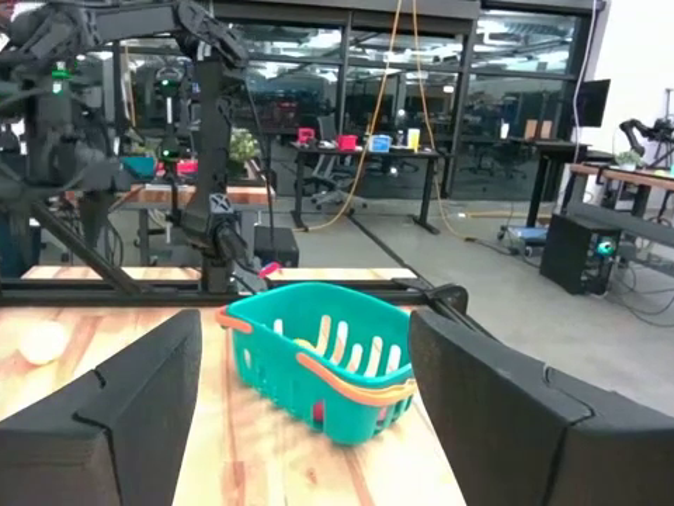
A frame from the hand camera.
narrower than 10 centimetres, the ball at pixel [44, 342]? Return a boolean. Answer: True
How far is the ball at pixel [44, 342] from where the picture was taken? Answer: 56.1 centimetres.
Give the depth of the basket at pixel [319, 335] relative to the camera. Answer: 63.0 centimetres.
